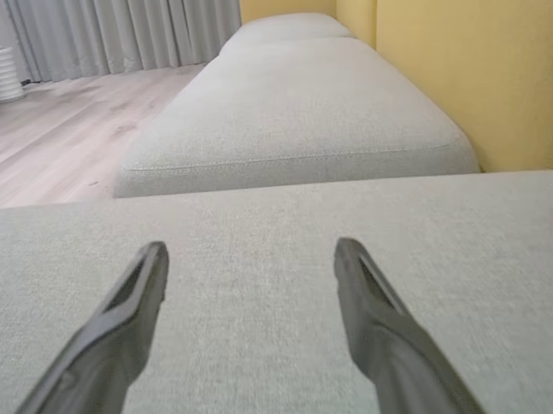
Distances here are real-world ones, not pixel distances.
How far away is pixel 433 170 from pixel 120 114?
2.086 metres

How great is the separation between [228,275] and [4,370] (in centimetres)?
14.2

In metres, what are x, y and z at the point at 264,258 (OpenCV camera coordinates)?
(-0.009, 0.036, 0.296)

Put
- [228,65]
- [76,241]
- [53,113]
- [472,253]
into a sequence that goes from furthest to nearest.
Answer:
[53,113] > [228,65] > [76,241] > [472,253]

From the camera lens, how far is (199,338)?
0.233 metres

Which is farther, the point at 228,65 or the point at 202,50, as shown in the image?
the point at 202,50

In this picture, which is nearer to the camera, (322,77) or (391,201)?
(391,201)

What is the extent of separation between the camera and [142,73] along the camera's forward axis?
137.25 inches

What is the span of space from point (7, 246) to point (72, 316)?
148mm

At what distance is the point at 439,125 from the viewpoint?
64.7 cm

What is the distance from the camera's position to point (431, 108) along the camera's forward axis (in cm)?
71.0

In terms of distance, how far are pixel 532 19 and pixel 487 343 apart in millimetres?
488

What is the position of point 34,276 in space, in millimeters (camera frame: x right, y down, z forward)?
(-181, 53, 301)

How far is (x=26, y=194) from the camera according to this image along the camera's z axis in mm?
1436

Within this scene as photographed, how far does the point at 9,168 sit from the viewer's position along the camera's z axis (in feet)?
5.586

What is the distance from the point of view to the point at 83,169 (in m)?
1.606

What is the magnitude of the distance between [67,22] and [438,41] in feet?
11.608

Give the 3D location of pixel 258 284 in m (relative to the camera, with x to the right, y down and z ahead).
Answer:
(-0.012, 0.050, 0.271)

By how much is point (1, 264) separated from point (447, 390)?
0.358 m

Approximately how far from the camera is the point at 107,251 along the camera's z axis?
0.324 meters

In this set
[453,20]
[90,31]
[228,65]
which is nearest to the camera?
[453,20]

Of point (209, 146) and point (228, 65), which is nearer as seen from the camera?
point (209, 146)

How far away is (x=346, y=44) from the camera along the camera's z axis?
130.6cm
